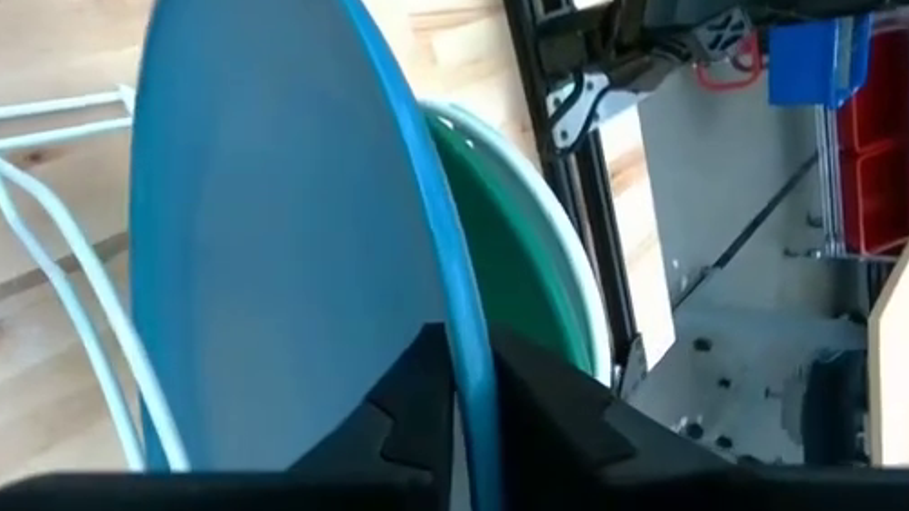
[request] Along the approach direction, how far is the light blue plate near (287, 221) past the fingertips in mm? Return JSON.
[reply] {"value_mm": 62}
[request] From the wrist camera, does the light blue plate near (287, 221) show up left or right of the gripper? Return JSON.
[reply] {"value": "left"}
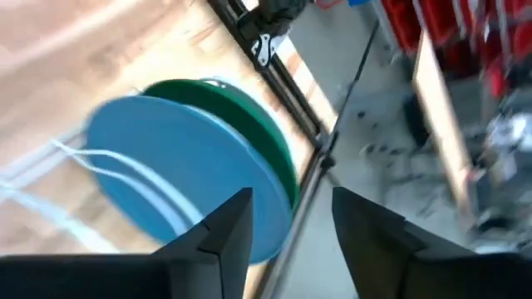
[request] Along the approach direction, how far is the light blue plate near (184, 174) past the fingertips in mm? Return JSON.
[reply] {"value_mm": 158}
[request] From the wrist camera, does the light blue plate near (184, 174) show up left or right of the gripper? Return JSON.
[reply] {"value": "left"}
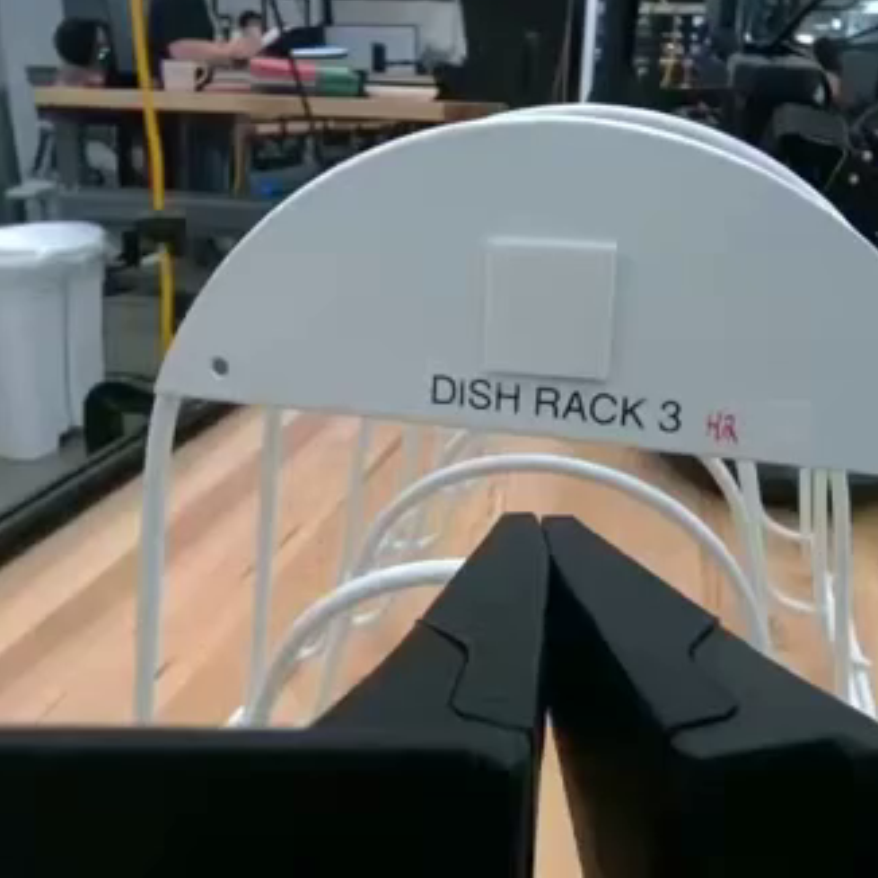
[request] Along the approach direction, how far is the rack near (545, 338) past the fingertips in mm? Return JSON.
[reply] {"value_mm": 40}
